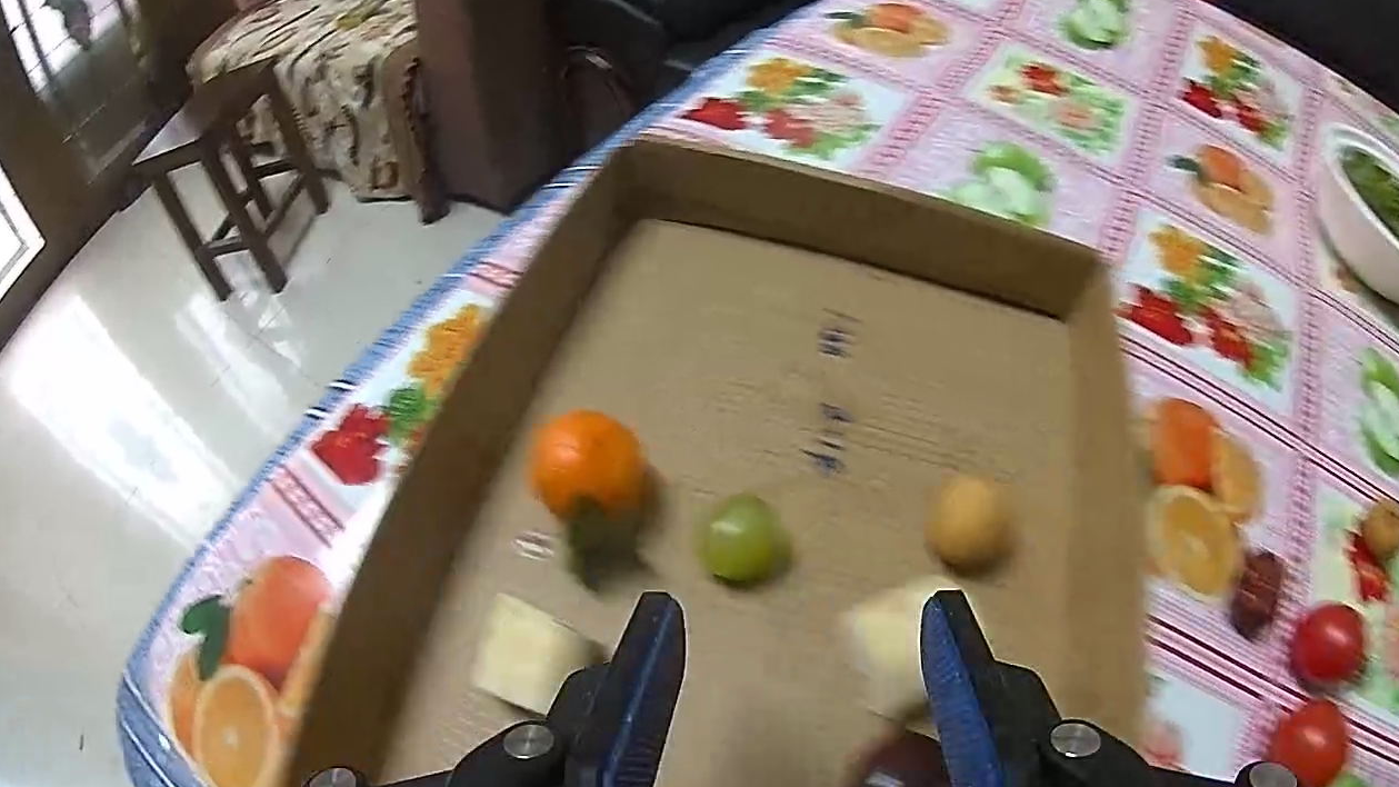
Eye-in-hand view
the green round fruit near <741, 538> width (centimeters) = 2.6
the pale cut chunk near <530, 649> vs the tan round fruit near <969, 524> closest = pale cut chunk
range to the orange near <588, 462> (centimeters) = 18.1
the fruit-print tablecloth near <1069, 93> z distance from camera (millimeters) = 385
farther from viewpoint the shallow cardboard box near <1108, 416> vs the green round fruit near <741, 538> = shallow cardboard box
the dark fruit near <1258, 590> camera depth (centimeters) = 20.0
